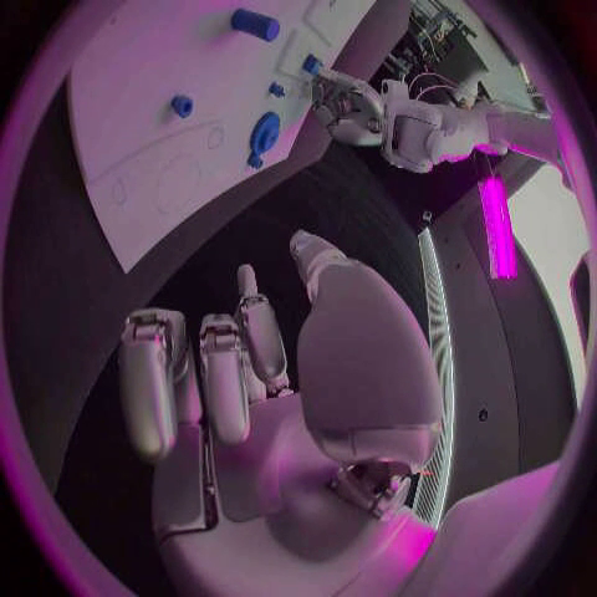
additional distance pixel (256, 163) beyond pixel (152, 277): 4 cm
pixel (259, 136) to pixel (159, 284) dist: 25 cm
range to pixel (174, 235): 21 cm
depth reading for pixel (259, 136): 20 cm
pixel (264, 148) depth (from camera): 22 cm
measured depth of pixel (177, 254): 24 cm
Euclidean distance pixel (152, 277) to pixel (264, 148): 24 cm
